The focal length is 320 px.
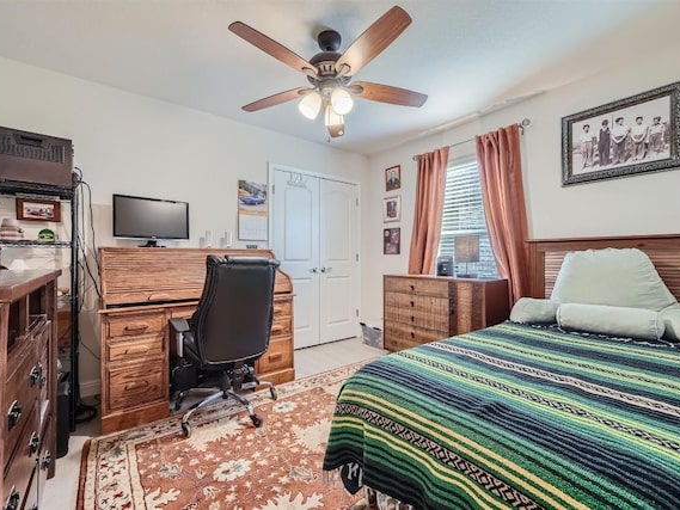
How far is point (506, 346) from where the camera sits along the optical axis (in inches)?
62.2

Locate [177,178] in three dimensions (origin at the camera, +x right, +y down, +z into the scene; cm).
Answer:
(-152, -71, 294)

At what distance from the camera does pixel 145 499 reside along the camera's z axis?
1441 mm

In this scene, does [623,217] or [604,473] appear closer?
[604,473]

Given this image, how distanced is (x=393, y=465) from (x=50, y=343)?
1.65m

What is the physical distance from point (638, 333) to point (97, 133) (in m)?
3.91

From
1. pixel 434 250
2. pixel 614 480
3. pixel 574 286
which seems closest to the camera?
pixel 614 480

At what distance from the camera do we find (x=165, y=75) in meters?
2.43

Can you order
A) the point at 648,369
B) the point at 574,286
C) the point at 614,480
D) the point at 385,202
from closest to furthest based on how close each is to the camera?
the point at 614,480 < the point at 648,369 < the point at 574,286 < the point at 385,202

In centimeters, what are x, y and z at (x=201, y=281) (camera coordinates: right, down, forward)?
(-112, 21, 254)

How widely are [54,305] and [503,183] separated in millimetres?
3363

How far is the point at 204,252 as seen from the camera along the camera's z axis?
8.70ft

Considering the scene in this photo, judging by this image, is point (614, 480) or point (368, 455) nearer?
point (614, 480)

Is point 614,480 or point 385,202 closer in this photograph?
point 614,480

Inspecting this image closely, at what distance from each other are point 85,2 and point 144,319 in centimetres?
186

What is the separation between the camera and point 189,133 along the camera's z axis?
3014 mm

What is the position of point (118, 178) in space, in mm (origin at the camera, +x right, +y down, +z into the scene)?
(-1858, -641, 2632)

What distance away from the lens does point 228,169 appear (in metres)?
3.28

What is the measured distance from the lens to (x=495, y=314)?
2.84 m

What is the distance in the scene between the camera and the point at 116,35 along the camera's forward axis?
1.96 meters

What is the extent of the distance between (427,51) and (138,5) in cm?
176

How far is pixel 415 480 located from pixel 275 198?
311 cm

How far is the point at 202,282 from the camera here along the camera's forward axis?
2.53 metres
